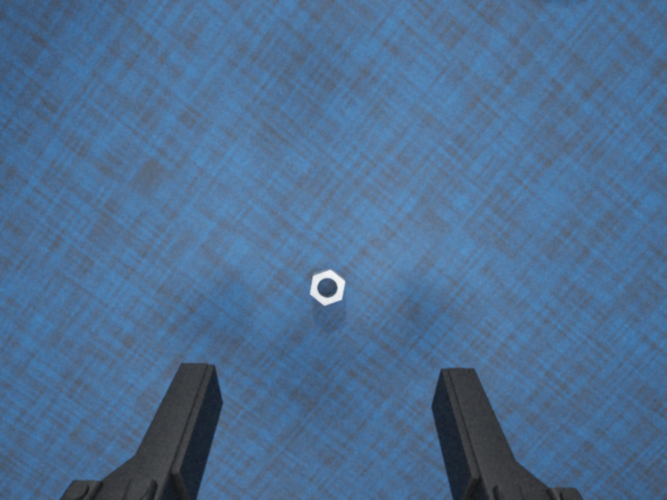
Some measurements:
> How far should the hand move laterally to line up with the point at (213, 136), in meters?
0.058 m to the left.
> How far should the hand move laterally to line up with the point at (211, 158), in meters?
0.060 m to the left.
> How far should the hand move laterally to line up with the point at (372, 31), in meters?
0.021 m to the right.
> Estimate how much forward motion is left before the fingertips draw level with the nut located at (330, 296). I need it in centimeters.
Around 6.3 cm.
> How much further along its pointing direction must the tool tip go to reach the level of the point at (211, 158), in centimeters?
Around 9.8 cm.
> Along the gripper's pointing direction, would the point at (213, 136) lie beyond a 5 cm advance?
Yep.
